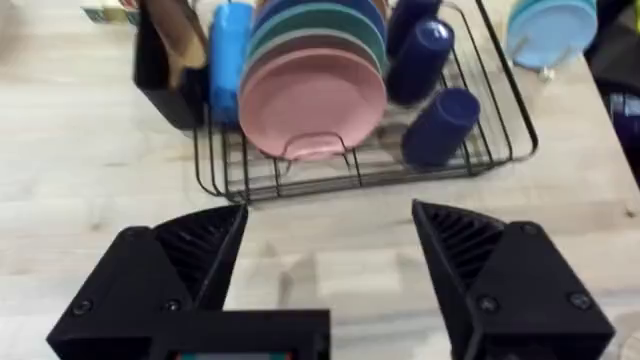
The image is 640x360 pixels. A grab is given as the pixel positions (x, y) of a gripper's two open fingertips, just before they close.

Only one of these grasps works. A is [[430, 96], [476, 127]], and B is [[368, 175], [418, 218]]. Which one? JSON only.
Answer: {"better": "A", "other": "slips"}

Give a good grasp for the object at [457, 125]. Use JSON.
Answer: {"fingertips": [[412, 106], [476, 146]]}

